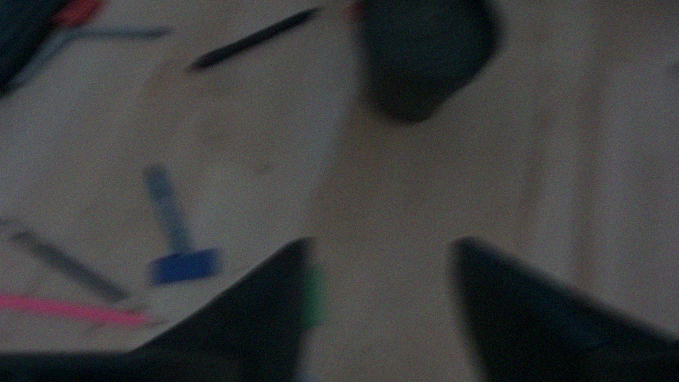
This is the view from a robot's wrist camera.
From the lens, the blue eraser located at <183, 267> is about 362 mm away.
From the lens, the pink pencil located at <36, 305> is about 344 mm away.
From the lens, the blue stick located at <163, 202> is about 380 mm away.
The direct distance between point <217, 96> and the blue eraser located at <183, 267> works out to 169 mm.
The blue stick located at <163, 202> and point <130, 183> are 39 mm apart.
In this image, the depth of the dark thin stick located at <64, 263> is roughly 356 mm.
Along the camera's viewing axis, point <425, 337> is 362 mm out.
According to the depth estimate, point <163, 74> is 436 mm from the camera.
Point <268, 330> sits 68 mm from the camera.
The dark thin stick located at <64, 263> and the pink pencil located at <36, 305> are 35 mm apart.
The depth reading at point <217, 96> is 432 mm.
